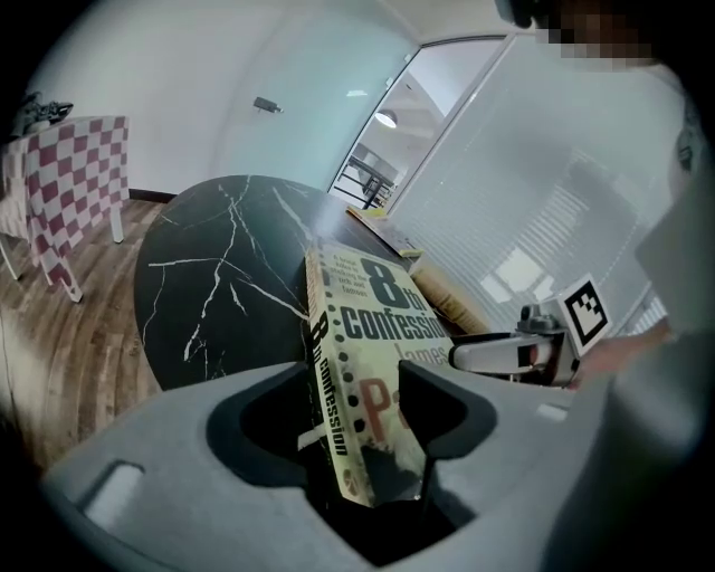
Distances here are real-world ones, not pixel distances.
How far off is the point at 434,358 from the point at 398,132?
11.544 feet

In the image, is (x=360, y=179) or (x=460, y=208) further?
(x=360, y=179)

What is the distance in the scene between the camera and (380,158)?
2.596m

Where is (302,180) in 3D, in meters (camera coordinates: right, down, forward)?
(-0.507, -0.946, 1.389)

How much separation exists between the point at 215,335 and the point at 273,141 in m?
1.586

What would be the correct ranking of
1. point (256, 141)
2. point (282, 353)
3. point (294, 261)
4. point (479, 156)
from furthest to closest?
point (256, 141) → point (479, 156) → point (294, 261) → point (282, 353)

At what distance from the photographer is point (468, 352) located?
133mm

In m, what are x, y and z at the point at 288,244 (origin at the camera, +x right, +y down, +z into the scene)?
(-0.097, -0.054, 0.227)

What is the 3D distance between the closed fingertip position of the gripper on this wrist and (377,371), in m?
0.013

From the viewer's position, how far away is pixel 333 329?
0.397 feet

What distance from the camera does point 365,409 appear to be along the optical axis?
0.100 metres

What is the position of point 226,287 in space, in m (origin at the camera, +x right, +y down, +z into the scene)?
(-0.116, 0.005, 0.128)

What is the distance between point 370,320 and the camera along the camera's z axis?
148 millimetres

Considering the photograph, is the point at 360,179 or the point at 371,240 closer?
the point at 371,240

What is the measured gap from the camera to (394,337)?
0.149 metres

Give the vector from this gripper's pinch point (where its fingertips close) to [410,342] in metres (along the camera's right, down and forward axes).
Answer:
(0.044, 0.005, 0.043)

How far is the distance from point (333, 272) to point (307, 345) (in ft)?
0.254

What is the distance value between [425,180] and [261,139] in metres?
1.260

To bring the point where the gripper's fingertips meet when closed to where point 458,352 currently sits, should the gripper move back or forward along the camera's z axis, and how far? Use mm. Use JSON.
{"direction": "forward", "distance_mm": 30}

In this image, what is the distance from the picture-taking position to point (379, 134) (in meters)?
2.300

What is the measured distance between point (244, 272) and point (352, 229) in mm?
314

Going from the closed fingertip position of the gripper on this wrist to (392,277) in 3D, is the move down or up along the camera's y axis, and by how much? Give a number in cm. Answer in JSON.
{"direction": "up", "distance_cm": 5.9}

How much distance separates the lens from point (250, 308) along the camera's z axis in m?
0.129

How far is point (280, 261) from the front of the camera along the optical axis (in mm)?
192

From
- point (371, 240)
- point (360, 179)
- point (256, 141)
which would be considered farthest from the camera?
point (360, 179)

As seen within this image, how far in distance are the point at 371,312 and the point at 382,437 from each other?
0.101 metres

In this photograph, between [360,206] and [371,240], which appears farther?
[360,206]
